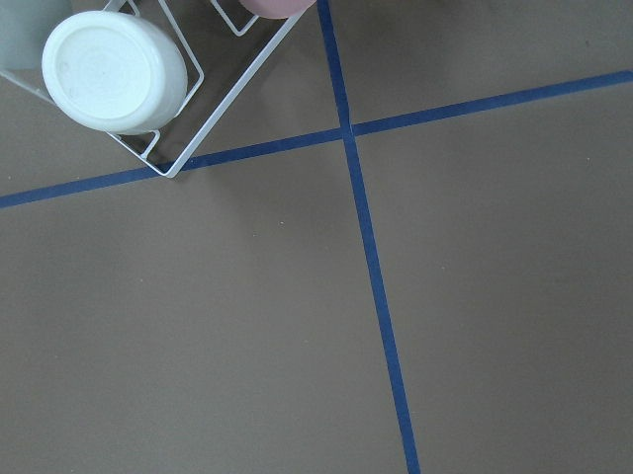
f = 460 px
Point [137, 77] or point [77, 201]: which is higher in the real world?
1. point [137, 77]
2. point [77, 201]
1. point [137, 77]
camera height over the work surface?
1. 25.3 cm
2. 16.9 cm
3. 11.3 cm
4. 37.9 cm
4. 37.9 cm
